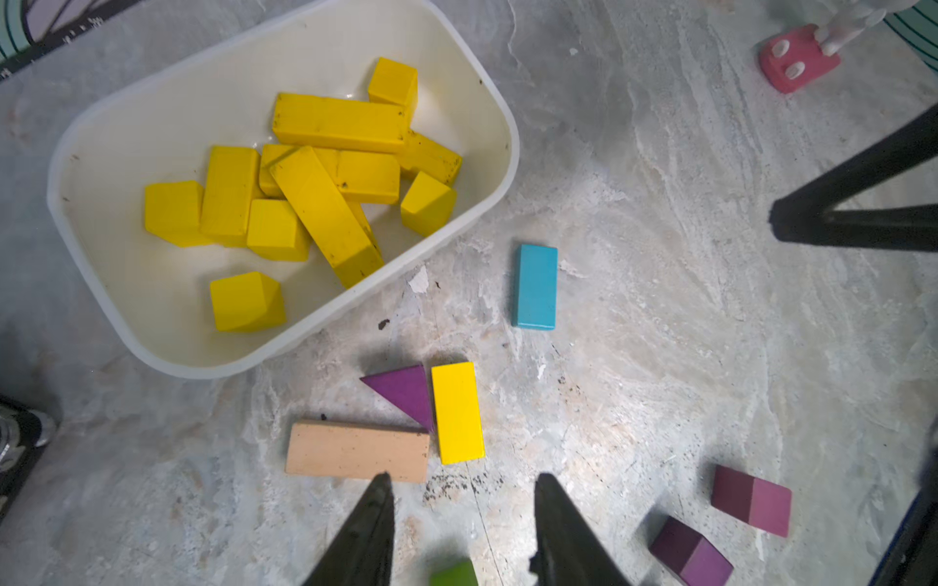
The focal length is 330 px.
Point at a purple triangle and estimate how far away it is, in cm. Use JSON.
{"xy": [404, 394], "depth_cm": 20.9}
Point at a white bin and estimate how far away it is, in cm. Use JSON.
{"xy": [152, 313], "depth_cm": 18.4}
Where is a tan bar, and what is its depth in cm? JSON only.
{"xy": [357, 452], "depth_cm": 21.4}
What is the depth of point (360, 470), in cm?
21.3
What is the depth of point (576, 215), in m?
0.277
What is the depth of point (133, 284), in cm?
18.4
